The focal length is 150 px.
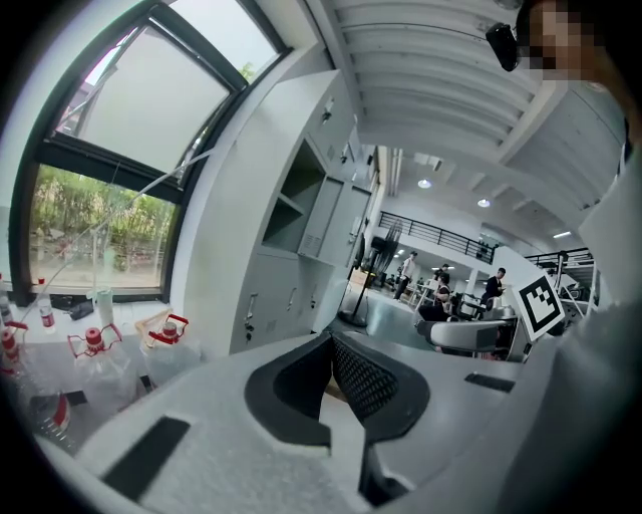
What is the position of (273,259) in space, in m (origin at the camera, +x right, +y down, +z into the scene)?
(-0.191, 0.008, 0.548)

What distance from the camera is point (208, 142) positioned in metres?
0.632

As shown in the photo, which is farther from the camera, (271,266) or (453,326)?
(271,266)

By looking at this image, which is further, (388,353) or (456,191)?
(456,191)

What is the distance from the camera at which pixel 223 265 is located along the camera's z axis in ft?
1.597

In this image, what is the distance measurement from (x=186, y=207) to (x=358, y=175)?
121.2 cm

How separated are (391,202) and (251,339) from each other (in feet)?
21.241

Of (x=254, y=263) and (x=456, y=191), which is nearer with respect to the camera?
(x=254, y=263)

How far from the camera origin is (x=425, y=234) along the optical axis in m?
5.344

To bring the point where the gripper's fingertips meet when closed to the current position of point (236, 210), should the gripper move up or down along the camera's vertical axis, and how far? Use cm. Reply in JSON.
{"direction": "up", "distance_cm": 22.4}

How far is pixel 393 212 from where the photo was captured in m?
5.628

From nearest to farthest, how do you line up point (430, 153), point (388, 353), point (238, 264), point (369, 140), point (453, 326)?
1. point (388, 353)
2. point (453, 326)
3. point (238, 264)
4. point (430, 153)
5. point (369, 140)

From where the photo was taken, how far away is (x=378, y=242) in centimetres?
182.9

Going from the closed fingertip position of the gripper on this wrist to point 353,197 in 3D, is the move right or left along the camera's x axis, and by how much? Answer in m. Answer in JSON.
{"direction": "right", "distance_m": 0.134}

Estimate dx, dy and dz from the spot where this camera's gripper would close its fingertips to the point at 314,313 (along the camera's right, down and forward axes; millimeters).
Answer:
(-92, 410, 1087)

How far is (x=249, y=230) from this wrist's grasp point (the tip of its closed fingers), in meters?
0.450

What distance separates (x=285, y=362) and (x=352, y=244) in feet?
2.218

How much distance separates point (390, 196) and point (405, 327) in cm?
529.9

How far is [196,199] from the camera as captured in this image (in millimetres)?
660

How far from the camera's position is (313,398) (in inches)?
3.04

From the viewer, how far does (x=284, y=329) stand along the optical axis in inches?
31.45

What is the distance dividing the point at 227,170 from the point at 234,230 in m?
0.331

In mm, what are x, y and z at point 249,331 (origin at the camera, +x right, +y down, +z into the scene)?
(-298, 295, 528)

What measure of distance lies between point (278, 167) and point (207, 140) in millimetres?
694

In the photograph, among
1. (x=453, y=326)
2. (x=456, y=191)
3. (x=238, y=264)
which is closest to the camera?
(x=453, y=326)

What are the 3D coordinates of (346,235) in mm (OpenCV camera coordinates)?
(105, -105, 715)

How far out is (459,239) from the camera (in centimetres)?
492.5
